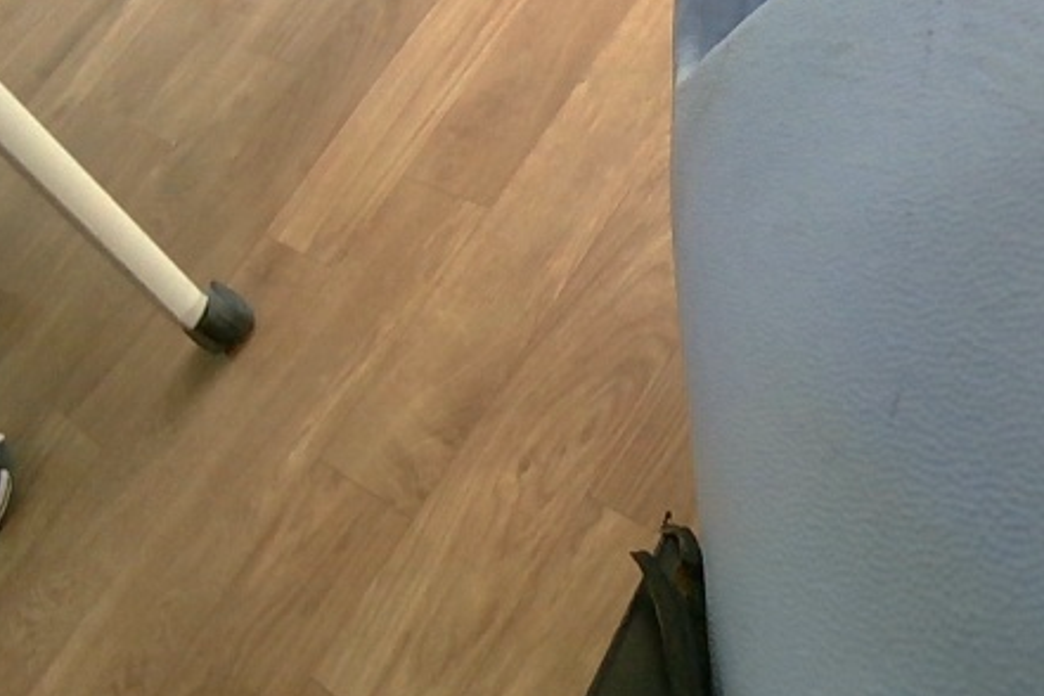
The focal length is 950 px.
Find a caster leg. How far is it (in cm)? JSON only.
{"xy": [223, 327], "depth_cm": 78.3}
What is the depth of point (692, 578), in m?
0.074
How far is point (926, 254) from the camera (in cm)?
6.4
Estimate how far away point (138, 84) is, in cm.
107.8
